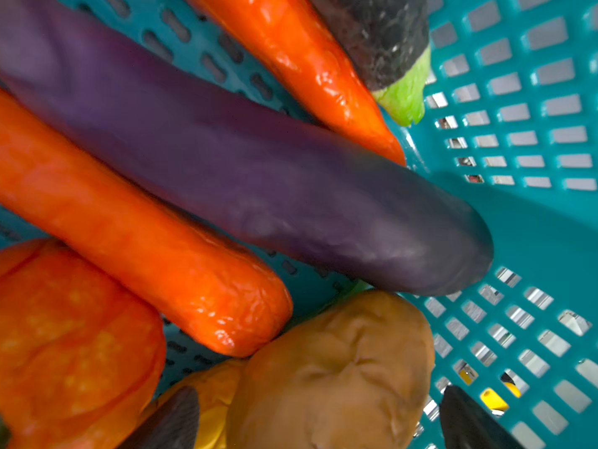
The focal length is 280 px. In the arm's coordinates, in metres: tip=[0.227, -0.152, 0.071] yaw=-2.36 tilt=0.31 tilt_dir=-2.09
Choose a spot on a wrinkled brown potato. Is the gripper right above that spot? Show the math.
Wrinkled brown potato: at (331, 404)
Spot straight below the gripper: (316, 402)
Gap right in the image ≈ -0.001 m
Gap up in the image ≈ 0.016 m
Image right, in the arm's axes = (cos(yaw), sin(yaw)) = (cos(-2.36), sin(-2.36)) = (-0.710, -0.704)
Image up, in the arm's axes = (-sin(yaw), cos(yaw)) = (0.704, -0.710)
Move = gap right × image right + gap up × image up = -0.001 × (-0.710, -0.704) + 0.016 × (0.704, -0.710) = (0.012, -0.011) m
Goal = tip + move = (0.227, -0.152) + (0.012, -0.011) = (0.239, -0.163) m
Length of the move = √(0.012² + (-0.011)²) = 0.016 m
Lined up (within 0.02 m)? 0.016 < 0.02, so yes
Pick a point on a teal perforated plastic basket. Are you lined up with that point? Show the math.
Teal perforated plastic basket: at (566, 226)
Spot straight below the gripper: (316, 402)
Gap right in the image ≈ 0.109 m
Gap up in the image ≈ 0.044 m
Image right, in the arm's axes = (cos(yaw), sin(yaw)) = (cos(-2.36), sin(-2.36)) = (-0.710, -0.704)
Image up, in the arm's axes = (-sin(yaw), cos(yaw)) = (0.704, -0.710)
Move = gap right × image right + gap up × image up = 0.109 × (-0.710, -0.704) + 0.044 × (0.704, -0.710) = (-0.046, -0.108) m
Goal = tip + move = (0.227, -0.152) + (-0.046, -0.108) = (0.181, -0.260) m
Length of the move = √((-0.046)² + (-0.108)²) = 0.117 m
Lined up (within 0.02 m)? 0.117 ≥ 0.02, so no
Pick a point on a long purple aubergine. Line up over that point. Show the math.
Long purple aubergine: at (239, 173)
Spot straight below the gripper: (316, 402)
Gap right in the image ≈ -0.017 m
Gap up in the image ≈ 0.069 m
Image right, in the arm's axes = (cos(yaw), sin(yaw)) = (cos(-2.36), sin(-2.36)) = (-0.710, -0.704)
Image up, in the arm's axes = (-sin(yaw), cos(yaw)) = (0.704, -0.710)
Move = gap right × image right + gap up × image up = -0.017 × (-0.710, -0.704) + 0.069 × (0.704, -0.710) = (0.061, -0.037) m
Goal = tip + move = (0.227, -0.152) + (0.061, -0.037) = (0.288, -0.189) m
Length of the move = √(0.061² + (-0.037)²) = 0.071 m
Lined up before moving (within 0.02 m)? 0.071 ≥ 0.02, so no
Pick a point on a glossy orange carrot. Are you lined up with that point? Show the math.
Glossy orange carrot: at (87, 208)
Spot straight below the gripper: (316, 402)
Gap right in the image ≈ -0.059 m
Gap up in the image ≈ 0.060 m
Image right, in the arm's axes = (cos(yaw), sin(yaw)) = (cos(-2.36), sin(-2.36)) = (-0.710, -0.704)
Image up, in the arm's axes = (-sin(yaw), cos(yaw)) = (0.704, -0.710)
Move = gap right × image right + gap up × image up = -0.059 × (-0.710, -0.704) + 0.060 × (0.704, -0.710) = (0.084, -0.001) m
Goal = tip + move = (0.227, -0.152) + (0.084, -0.001) = (0.311, -0.153) m
Length of the move = √(0.084² + (-0.001)²) = 0.084 m
Lined up (within 0.02 m)? 0.084 ≥ 0.02, so no
